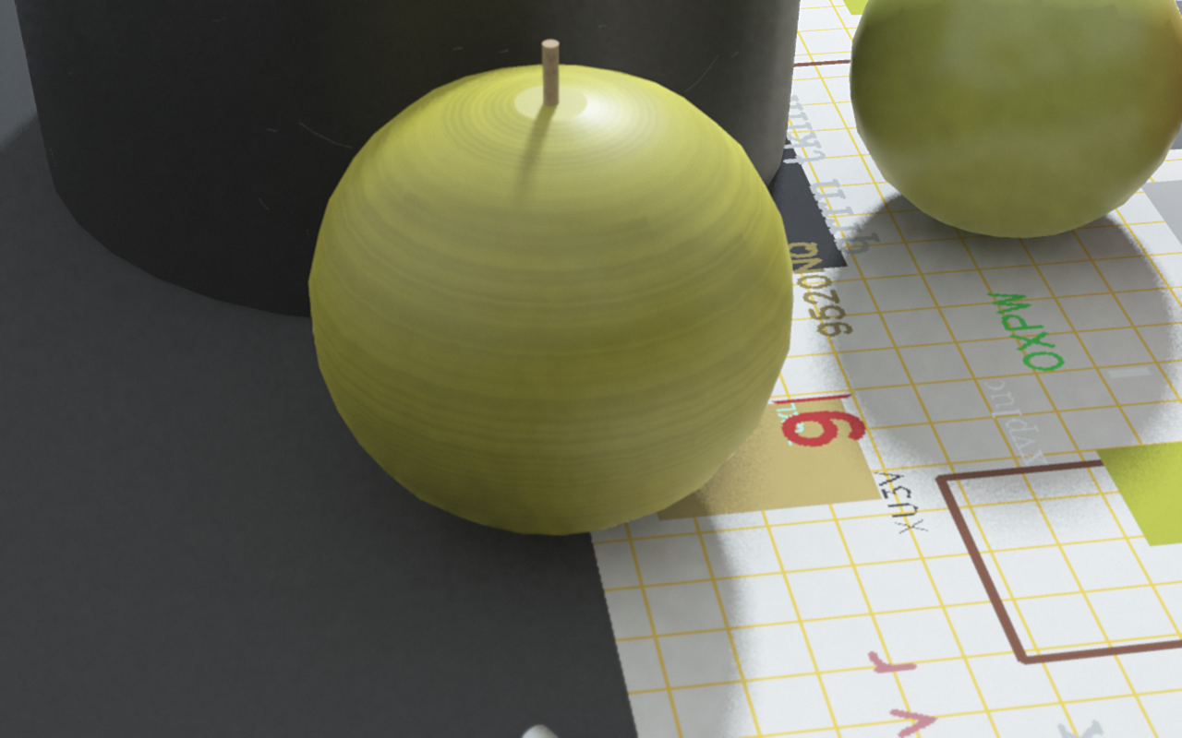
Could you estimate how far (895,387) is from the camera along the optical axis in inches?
15.18

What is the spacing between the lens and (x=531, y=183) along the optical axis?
30.9 centimetres

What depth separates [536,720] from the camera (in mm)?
317

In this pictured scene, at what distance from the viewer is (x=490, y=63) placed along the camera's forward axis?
36.9cm

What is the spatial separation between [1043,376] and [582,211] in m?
0.12

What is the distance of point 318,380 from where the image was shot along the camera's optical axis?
38.7 centimetres

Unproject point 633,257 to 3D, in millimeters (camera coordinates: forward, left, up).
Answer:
(307, -6, 16)

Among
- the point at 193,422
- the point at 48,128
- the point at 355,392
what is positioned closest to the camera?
the point at 355,392

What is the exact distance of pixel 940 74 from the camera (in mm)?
392

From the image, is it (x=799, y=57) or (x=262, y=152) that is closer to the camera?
(x=262, y=152)

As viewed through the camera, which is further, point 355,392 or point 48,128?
point 48,128

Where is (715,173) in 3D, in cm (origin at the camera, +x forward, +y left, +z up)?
(32.1, -1.9, 3.0)

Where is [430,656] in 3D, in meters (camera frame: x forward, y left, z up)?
(0.328, 0.025, -0.046)

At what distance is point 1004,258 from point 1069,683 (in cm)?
12.1

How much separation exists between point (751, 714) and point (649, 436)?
0.05m

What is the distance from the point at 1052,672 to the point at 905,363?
0.08 metres

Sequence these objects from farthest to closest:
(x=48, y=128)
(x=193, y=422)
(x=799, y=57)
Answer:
1. (x=799, y=57)
2. (x=48, y=128)
3. (x=193, y=422)

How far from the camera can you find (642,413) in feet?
1.02

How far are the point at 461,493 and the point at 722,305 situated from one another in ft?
0.17

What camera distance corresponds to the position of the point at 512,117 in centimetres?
31.9

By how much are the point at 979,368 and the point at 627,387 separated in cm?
10.6

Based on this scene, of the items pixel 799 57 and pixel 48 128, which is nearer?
pixel 48 128

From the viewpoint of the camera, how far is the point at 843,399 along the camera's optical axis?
382 mm
